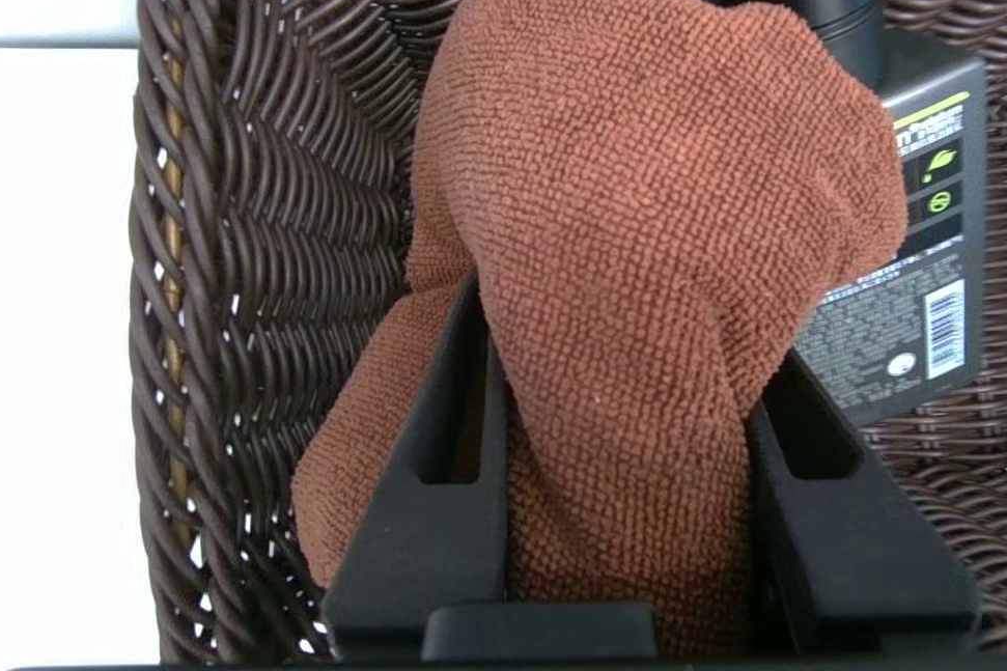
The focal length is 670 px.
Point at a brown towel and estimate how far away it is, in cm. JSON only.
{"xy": [653, 234], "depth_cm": 7.3}
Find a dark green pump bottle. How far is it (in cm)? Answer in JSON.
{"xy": [913, 267], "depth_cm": 16.4}
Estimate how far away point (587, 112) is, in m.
0.079
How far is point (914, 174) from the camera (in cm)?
15.0
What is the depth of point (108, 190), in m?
0.237
